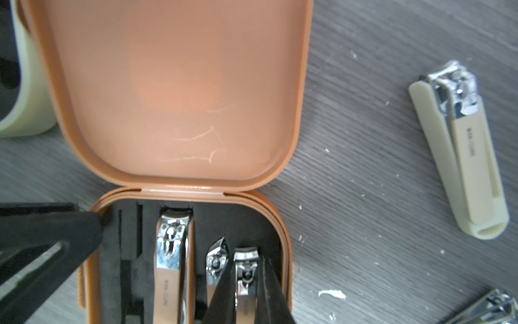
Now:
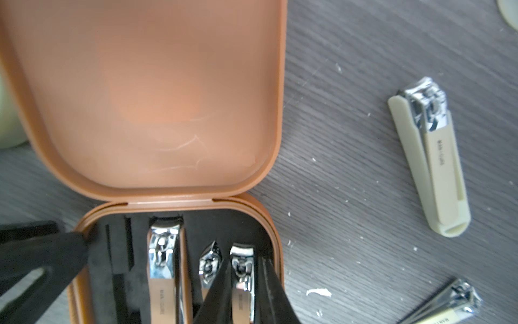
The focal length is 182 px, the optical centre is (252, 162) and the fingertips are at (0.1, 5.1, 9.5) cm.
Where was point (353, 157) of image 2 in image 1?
[370, 148]
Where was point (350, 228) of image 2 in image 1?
[366, 225]
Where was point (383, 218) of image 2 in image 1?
[404, 216]
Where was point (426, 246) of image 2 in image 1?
[455, 250]
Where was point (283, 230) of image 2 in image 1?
[294, 224]
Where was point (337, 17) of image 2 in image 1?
[352, 2]
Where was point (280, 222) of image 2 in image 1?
[290, 215]
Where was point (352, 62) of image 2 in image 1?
[368, 49]
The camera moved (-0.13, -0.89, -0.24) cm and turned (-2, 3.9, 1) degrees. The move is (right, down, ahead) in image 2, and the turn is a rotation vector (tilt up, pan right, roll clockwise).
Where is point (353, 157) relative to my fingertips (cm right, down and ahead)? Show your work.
In image 1: (370, 148)
Lens distortion: small
Without the rotation = (370, 148) rotated by (2, -3.9, -1) degrees = (353, 140)
Disparity in y = 140 − 157 = -17 px
Pixels from centre = 140 − 162 = -22 px
Depth = (focal length × move down − pixels from centre × move ahead) ÷ disparity = (182 × (-0.89) − (-22) × (-0.24)) ÷ (-17) = (-161.98 − 5.28) ÷ (-17) = -167.26 ÷ (-17) = 9.8 cm
Right of the camera = (x − centre x) × depth ÷ focal length = (353 − 252) × 9.8 ÷ 182 = 5.4 cm
Down from the camera = (y − centre y) × depth ÷ focal length = (157 − 162) × 9.8 ÷ 182 = -0.3 cm
Offset = (right, down, depth) − fingertips = (5.4, -0.3, 9.8) − (0.1, 5.1, 9.5) = (5.3, -5.4, 0.3) cm
Between the fingers? no
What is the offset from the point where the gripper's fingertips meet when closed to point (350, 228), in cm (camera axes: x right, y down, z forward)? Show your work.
In image 1: (366, 225)
Lens distortion: small
Without the rotation = (366, 225) rotated by (2, -3.9, -1) degrees = (349, 214)
Disparity in y = 214 − 228 = -14 px
Pixels from centre = 214 − 162 = 52 px
Depth = (focal length × move down − pixels from centre × move ahead) ÷ disparity = (182 × (-0.89) − 52 × (-0.24)) ÷ (-14) = (-161.98 − (-12.48)) ÷ (-14) = -149.5 ÷ (-14) = 10.7 cm
Right of the camera ≈ 5.7 cm
Down from the camera ≈ 3.6 cm
Offset = (right, down, depth) − fingertips = (5.7, 3.6, 10.7) − (0.1, 5.1, 9.5) = (5.6, -1.5, 1.2) cm
Between the fingers? no
